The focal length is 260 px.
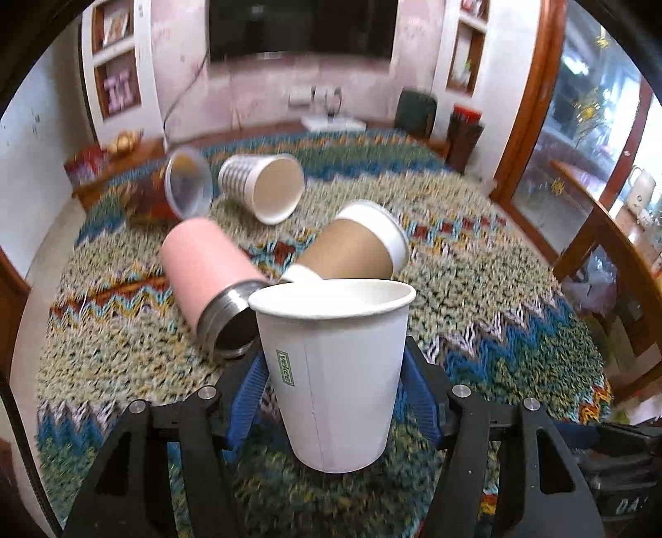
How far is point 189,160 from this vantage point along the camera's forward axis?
0.237m

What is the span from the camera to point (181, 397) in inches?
5.69

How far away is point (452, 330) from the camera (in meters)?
0.192

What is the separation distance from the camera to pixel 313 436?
0.089m

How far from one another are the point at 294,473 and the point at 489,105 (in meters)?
2.163

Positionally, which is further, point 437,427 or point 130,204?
point 130,204

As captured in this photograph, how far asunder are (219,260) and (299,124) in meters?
1.455

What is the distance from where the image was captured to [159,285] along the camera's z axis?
0.204m

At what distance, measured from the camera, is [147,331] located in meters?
0.173

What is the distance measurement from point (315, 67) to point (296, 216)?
1411mm

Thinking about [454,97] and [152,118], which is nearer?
[152,118]

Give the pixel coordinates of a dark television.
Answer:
(304, 29)

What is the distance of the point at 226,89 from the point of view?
1.048m

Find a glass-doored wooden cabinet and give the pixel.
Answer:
(579, 124)

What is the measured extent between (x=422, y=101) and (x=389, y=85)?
284 mm

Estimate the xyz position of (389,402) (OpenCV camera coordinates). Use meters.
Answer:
(0.024, 0.052, 0.094)

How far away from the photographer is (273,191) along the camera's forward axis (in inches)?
9.47

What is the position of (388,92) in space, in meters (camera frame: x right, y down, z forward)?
(0.372, -1.214, 1.325)

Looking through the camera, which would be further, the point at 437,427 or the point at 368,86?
the point at 368,86
